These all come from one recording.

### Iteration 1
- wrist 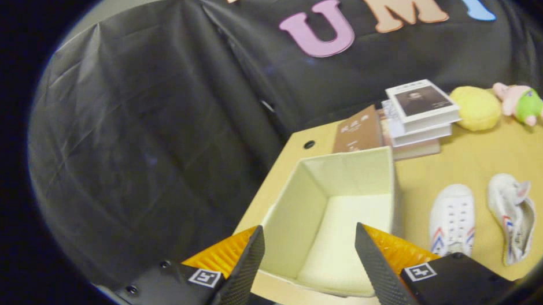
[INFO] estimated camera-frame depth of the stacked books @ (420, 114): 14.4 inches
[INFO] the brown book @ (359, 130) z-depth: 22.0 inches
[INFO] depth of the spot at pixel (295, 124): 43.3 inches

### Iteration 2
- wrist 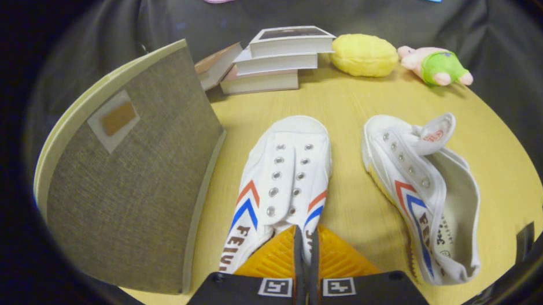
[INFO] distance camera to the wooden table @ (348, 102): 12.2 inches
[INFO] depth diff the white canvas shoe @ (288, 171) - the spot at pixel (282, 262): 2.6 inches
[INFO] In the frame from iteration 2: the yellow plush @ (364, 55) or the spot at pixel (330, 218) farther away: the yellow plush @ (364, 55)

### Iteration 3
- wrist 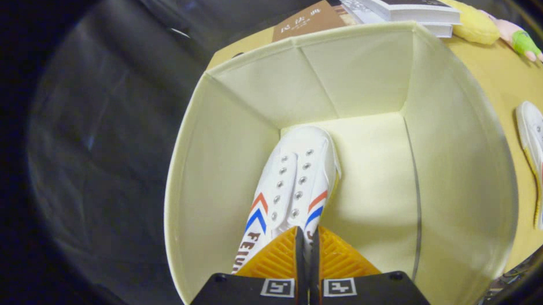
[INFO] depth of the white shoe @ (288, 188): 6.4 inches
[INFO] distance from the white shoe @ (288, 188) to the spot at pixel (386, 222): 5.0 inches
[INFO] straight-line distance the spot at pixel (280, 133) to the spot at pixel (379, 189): 6.8 inches
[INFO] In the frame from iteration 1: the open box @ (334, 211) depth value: 16.7 inches

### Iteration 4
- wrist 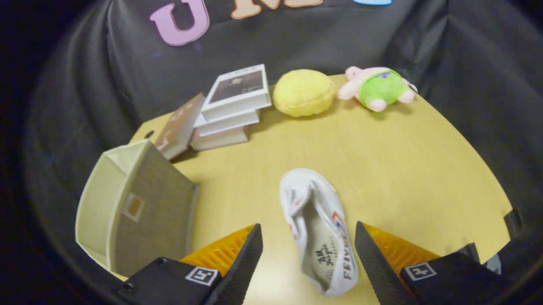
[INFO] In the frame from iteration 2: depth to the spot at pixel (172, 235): 5.9 inches
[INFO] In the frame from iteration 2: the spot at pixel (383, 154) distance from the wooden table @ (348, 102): 7.5 inches
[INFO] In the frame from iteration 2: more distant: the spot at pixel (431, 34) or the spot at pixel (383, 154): the spot at pixel (431, 34)
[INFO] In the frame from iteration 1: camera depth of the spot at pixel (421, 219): 10.4 inches
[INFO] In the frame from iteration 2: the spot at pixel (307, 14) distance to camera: 22.5 inches
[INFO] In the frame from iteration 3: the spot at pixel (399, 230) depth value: 6.3 inches
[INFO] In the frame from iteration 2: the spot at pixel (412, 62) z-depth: 12.8 inches
